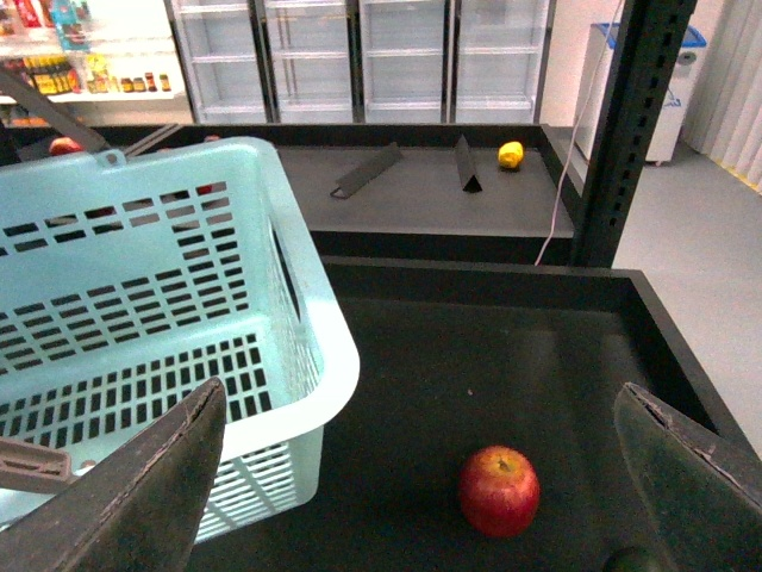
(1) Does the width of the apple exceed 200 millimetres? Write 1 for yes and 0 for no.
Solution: 0
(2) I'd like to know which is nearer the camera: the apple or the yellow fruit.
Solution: The apple
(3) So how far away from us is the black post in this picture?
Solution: Around 666 millimetres
